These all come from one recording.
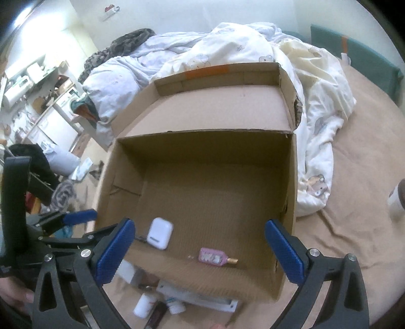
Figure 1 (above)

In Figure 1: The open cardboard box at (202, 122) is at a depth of 19.8 centimetres.
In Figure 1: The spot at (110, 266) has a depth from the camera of 6.4 centimetres.
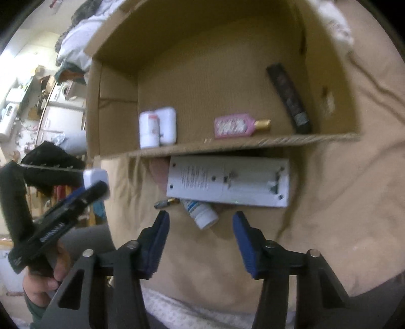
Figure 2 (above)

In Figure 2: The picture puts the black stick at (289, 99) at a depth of 12.3 centimetres.
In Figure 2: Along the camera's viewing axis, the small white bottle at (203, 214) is 16.4 centimetres out.
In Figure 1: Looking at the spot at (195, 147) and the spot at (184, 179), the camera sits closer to the spot at (195, 147).
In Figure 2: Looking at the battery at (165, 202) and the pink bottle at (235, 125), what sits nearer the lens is the pink bottle.
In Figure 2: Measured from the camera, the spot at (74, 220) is 11.1 centimetres away.
